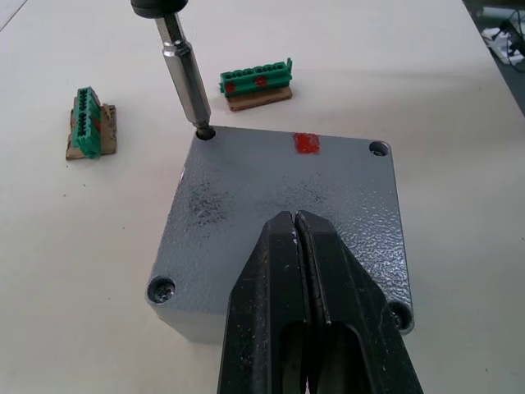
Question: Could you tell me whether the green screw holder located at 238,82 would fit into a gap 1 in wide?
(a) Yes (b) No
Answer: a

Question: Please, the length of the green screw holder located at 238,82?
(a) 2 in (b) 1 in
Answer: a

